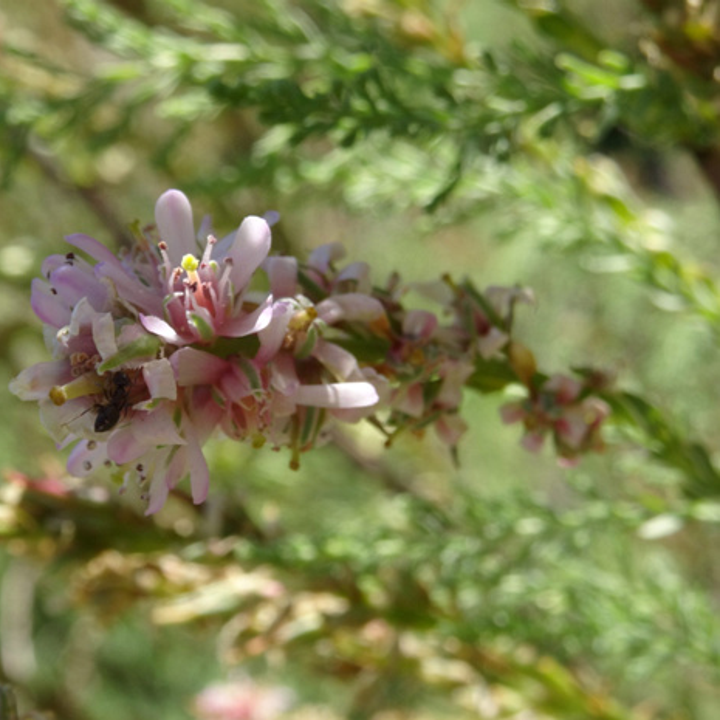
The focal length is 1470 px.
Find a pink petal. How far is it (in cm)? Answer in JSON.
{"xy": [338, 395], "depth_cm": 8.6}
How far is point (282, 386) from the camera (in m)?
0.086
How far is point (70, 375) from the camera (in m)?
0.088
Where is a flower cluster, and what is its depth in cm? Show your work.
Location: (243, 349)
Edges: (11, 386), (508, 339)
Size in pixels = √((508 - 11)² + (386 - 339)²) = 499 px
Actual size ≈ 3.0 cm
Distance = focal length × actual size / size in pixels = 1470 × 3.0 / 499 = 8.8 cm
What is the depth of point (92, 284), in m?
0.090
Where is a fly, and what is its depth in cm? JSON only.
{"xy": [112, 403], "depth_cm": 8.6}
